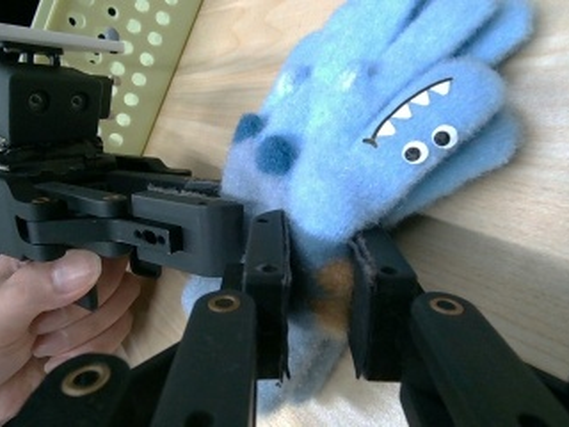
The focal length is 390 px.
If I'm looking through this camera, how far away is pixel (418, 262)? Looks like 10.6 cm.
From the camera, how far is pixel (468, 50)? That's 10.4 cm.
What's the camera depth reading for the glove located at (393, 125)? 10.0 cm or so.
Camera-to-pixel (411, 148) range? Depth: 9.8 cm.
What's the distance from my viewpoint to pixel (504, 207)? 9.3 cm or so.
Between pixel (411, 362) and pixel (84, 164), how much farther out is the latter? By about 10.3 cm.
